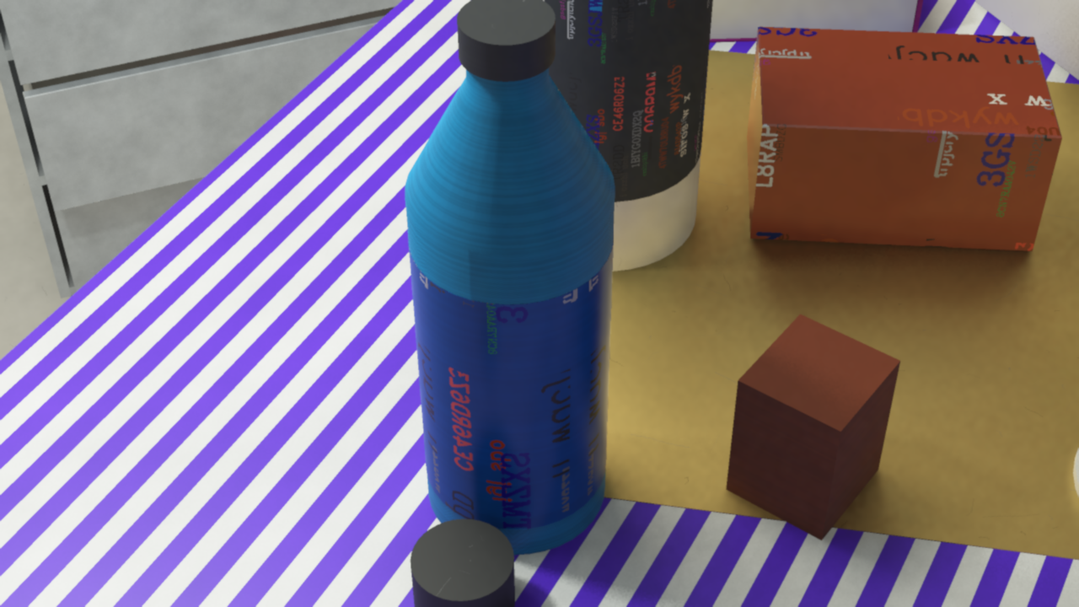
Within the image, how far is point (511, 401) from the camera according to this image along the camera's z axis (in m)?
0.549

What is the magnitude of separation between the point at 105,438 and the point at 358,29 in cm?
102.8

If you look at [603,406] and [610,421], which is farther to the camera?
[610,421]

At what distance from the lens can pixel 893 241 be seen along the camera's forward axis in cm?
73.6

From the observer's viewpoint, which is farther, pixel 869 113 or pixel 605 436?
pixel 869 113

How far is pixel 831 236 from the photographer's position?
73.6cm

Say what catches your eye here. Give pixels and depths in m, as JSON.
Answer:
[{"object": "cap", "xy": [463, 566], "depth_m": 0.569}, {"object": "block", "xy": [810, 425], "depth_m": 0.577}]

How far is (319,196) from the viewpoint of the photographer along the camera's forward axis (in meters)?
0.768

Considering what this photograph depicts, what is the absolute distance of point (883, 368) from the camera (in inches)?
23.31

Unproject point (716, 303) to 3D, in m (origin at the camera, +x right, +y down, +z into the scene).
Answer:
(0.079, 0.000, 0.709)

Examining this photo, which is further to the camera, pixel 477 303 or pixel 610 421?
pixel 610 421

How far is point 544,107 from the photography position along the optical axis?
49.8 centimetres

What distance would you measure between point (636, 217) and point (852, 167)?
98mm

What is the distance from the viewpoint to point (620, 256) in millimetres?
720

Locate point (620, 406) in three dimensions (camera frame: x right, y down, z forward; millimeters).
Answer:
(33, 43, 662)

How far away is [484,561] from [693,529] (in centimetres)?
9.0

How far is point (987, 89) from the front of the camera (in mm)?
716

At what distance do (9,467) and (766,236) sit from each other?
0.345 m
